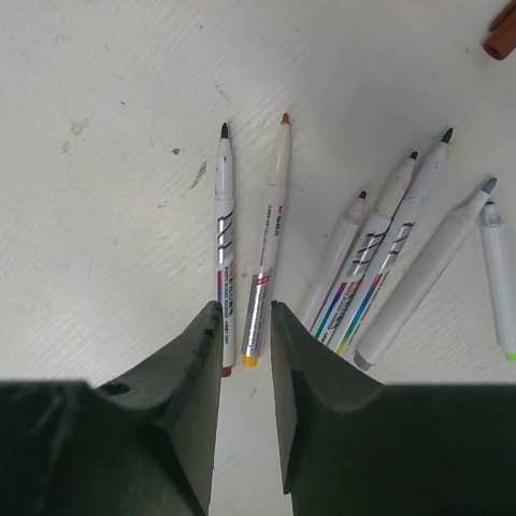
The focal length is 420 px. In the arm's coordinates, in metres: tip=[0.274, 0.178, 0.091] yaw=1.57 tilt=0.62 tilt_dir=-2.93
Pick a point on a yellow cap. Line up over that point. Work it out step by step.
Yellow cap: pixel (247, 360)
Spot straight below the gripper: (268, 259)
Gap right in the picture ≈ -0.011 m
Gap up in the picture ≈ -0.059 m
Picture right, in the arm's axes = (cos(yaw), sin(yaw)) = (cos(1.57), sin(1.57)) = (0.001, 1.000)
Picture up, in the arm's axes = (-sin(yaw), cos(yaw)) = (-1.000, 0.001)
Move = gap right × picture right + gap up × picture up = -0.011 × (0.001, 1.000) + (-0.059) × (-1.000, 0.001) = (0.059, -0.011) m
Target = tip + move = (0.274, 0.178) + (0.059, -0.011) = (0.333, 0.167) m
Distance to move = √(0.059² + (-0.011)²) = 0.060 m
Lined up before moving (within 0.02 m)? 0.060 ≥ 0.02, so no
